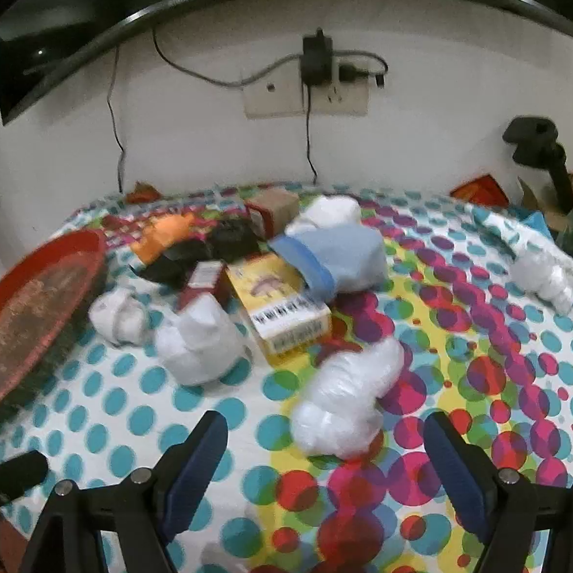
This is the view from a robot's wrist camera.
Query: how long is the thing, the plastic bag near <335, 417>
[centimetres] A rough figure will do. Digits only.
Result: 7
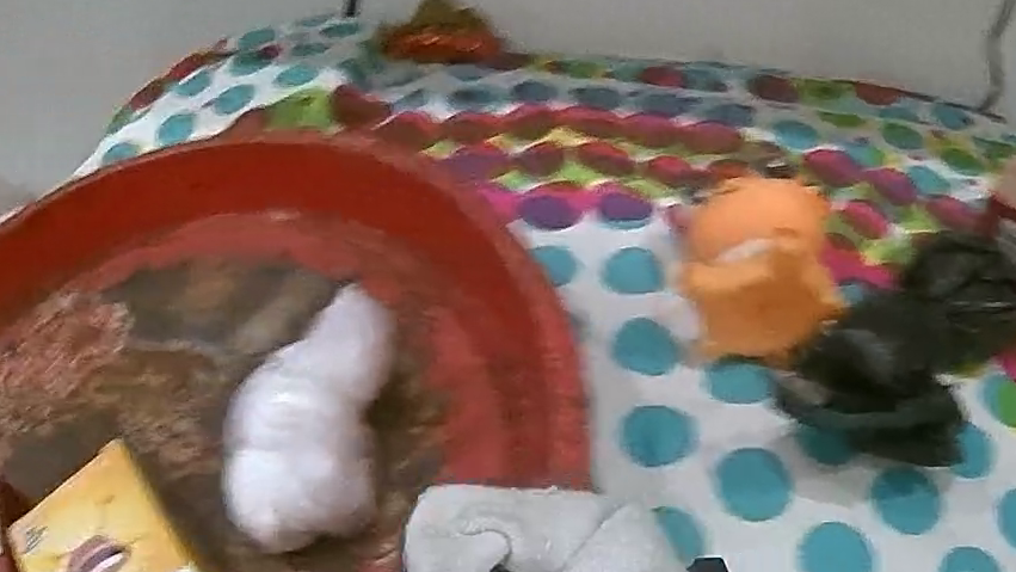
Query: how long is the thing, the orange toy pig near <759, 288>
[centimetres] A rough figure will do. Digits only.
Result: 6
